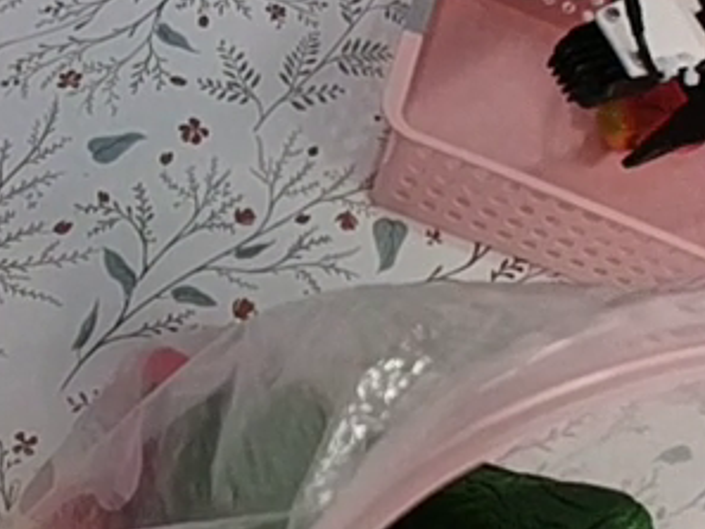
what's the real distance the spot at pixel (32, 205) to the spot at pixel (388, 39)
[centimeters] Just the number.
24.6

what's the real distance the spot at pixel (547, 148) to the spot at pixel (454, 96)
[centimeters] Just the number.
6.6

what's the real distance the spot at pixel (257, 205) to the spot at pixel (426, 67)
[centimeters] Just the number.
14.8

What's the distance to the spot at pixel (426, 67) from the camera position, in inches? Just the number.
19.6

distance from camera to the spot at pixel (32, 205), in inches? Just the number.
16.0

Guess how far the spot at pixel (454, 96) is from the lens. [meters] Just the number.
0.494

